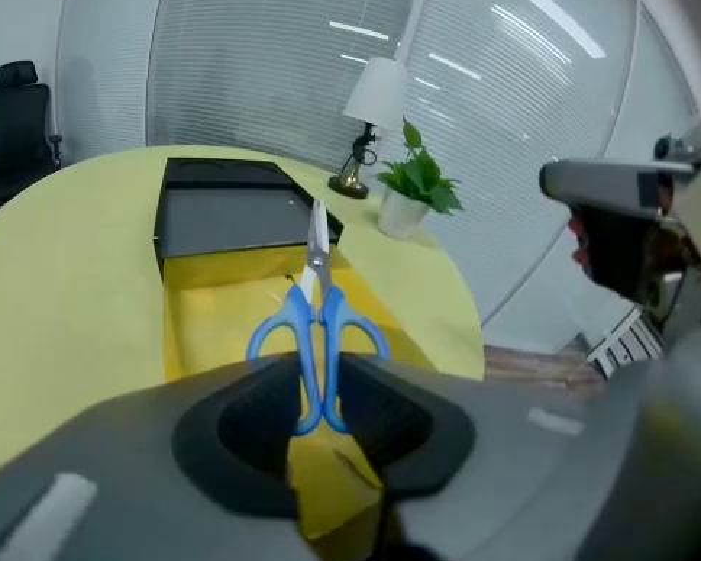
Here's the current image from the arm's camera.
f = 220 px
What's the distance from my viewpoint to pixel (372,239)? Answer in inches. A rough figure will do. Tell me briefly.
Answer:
The depth of pixel (372,239) is 17 in.
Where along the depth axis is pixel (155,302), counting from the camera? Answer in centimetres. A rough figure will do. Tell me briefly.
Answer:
The range from the camera to pixel (155,302) is 17 cm.
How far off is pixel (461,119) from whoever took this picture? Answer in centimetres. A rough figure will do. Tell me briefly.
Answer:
From the lens, pixel (461,119) is about 66 cm away.
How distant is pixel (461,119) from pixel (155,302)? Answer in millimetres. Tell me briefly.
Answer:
Straight-line distance, pixel (155,302) to pixel (461,119): 1008 mm.
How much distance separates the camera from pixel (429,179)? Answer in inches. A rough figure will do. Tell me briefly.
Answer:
In this image, the depth of pixel (429,179) is roughly 16 in.
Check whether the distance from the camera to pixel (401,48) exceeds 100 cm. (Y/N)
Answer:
N.
